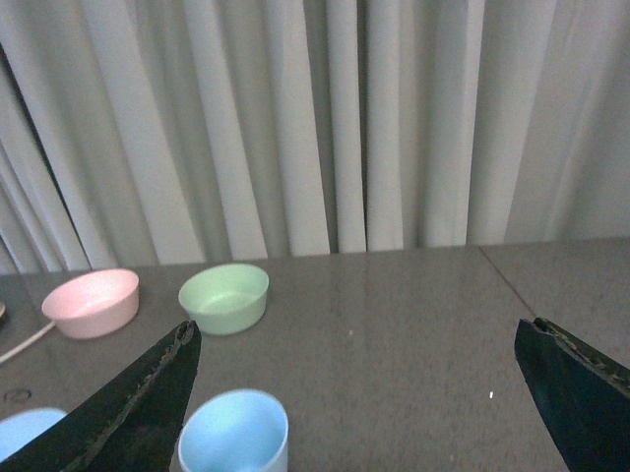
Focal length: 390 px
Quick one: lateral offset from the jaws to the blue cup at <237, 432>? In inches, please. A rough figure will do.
left: 3 in

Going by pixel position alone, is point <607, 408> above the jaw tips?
no

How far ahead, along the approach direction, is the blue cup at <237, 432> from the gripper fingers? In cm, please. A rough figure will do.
approximately 12 cm

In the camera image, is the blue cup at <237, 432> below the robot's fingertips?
yes

